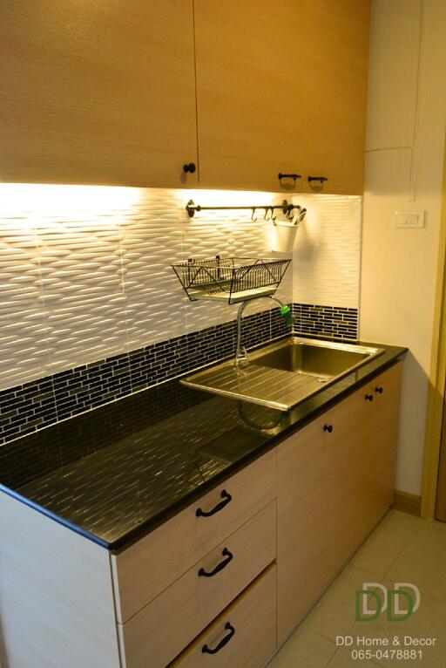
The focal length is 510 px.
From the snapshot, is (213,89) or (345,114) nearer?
(213,89)

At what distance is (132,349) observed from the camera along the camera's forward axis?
1793 mm

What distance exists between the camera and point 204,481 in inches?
47.9

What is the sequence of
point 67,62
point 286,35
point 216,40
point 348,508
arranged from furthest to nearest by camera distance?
point 348,508 > point 286,35 > point 216,40 > point 67,62

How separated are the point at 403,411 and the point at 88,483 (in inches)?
67.9

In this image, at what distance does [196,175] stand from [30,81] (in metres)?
0.53

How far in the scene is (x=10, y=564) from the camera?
1.32 m

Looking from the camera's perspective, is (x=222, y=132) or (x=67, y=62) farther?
(x=222, y=132)

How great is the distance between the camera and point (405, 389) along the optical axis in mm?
2438

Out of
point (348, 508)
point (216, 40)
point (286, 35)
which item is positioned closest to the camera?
point (216, 40)

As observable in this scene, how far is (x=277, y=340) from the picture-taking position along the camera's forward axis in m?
2.54

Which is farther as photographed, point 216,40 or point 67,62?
point 216,40

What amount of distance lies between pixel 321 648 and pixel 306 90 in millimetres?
2018

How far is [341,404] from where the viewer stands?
1.84m

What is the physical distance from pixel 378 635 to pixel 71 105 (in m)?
1.98

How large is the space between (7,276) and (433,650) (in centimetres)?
187

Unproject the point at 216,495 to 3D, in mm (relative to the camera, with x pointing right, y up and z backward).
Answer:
(-17, -411, -1287)

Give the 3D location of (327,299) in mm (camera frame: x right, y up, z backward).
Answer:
(529, 175, -2572)

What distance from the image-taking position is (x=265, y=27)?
5.41ft

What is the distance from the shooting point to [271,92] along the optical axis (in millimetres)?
1707

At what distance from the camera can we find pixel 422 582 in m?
2.08

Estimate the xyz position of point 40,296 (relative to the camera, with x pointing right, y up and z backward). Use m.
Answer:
(-0.53, 0.11, -1.47)

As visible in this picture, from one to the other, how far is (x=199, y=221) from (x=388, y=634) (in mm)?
1692
